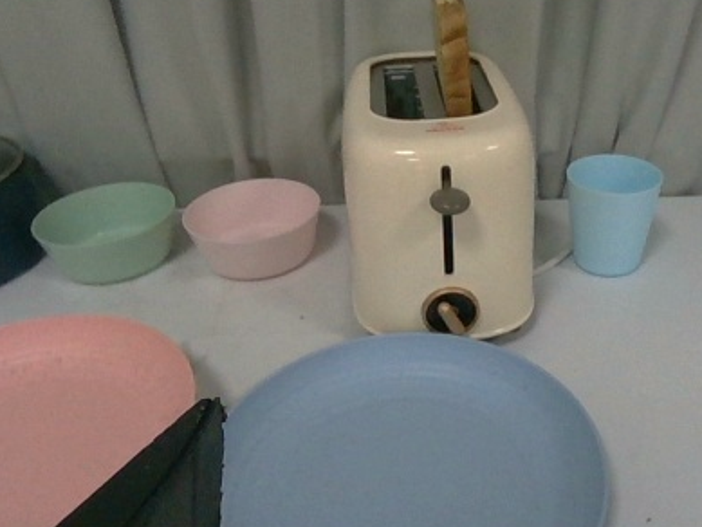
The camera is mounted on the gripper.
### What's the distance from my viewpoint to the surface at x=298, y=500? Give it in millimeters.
413

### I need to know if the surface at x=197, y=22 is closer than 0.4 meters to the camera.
Nope

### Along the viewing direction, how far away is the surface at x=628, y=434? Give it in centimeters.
43.5

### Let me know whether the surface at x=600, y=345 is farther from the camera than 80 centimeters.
Nope

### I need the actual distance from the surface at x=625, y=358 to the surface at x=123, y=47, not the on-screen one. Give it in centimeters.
49.5

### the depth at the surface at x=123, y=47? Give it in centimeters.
65.0

